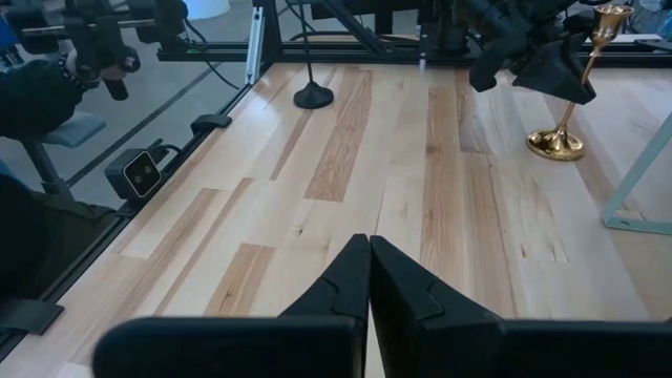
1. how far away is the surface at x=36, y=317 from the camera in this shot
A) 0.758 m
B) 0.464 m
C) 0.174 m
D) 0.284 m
D
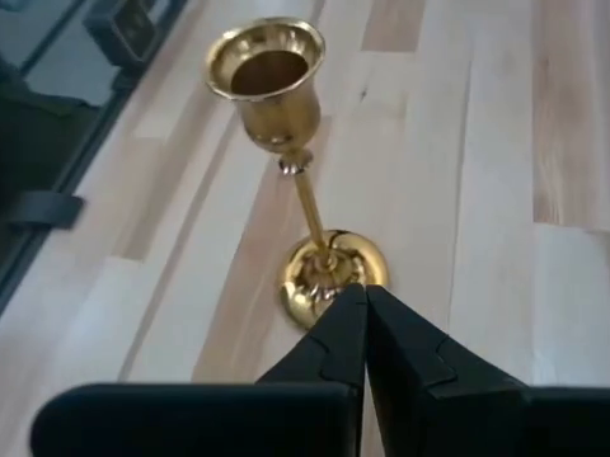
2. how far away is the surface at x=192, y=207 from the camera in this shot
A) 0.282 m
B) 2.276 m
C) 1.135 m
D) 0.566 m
A
